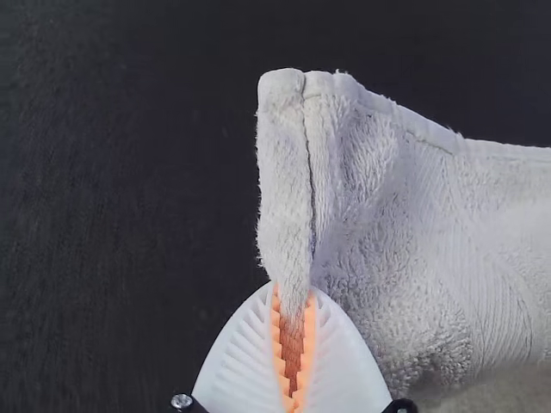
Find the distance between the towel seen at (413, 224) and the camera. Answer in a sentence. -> Judging by eye, the towel seen at (413, 224) is 6.1in from the camera.
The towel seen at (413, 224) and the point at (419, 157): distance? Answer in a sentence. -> The straight-line distance between the towel seen at (413, 224) and the point at (419, 157) is 1.0in.
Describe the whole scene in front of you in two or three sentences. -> A pale grey or off-white cloth with a fuzzy texture and stitched hems extends in from the right side of the view. Its edge is pinched between my white, ribbed gripper fingers, which have orange inner surfaces. The background is a plain, very dark surface.
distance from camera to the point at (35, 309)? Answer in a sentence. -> The camera is separated from the point at (35, 309) by 7.1in.
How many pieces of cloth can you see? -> Just one.
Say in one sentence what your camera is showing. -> My gripper is holding the edge of a pale, fluffy towel over a dark surface.
